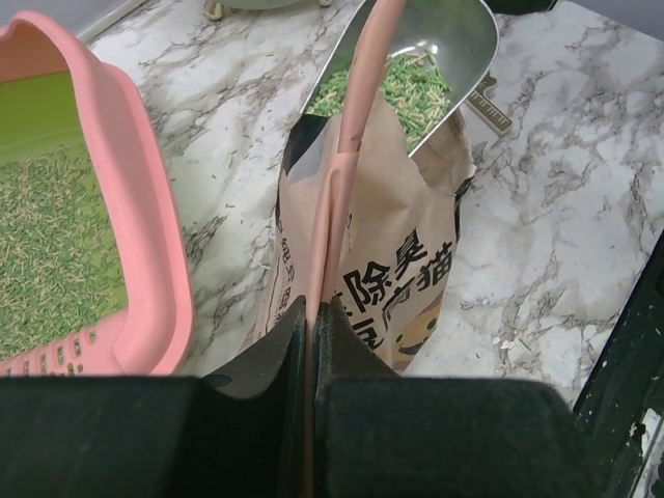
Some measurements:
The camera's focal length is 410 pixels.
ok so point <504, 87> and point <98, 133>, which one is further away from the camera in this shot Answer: That would be point <504, 87>.
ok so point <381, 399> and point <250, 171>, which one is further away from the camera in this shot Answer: That would be point <250, 171>.
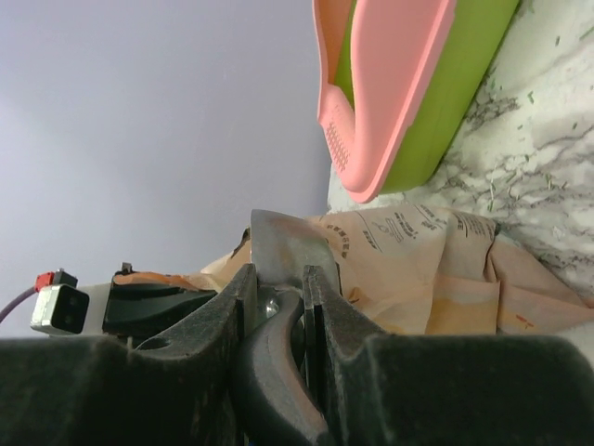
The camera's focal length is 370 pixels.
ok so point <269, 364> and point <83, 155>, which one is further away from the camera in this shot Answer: That would be point <83, 155>.
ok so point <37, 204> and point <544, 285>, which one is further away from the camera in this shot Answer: That would be point <37, 204>.
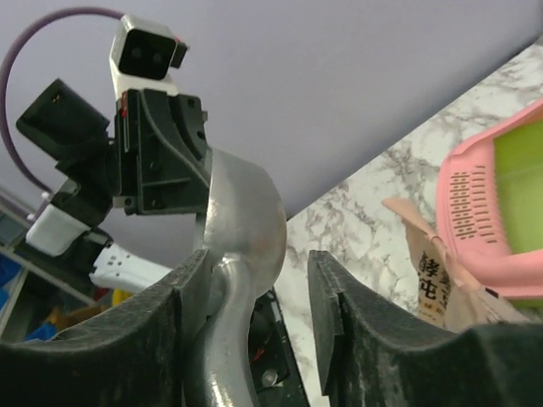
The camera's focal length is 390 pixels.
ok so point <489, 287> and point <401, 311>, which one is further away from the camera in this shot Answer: That would be point <489, 287>.
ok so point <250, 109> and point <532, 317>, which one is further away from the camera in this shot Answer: That would be point <250, 109>.
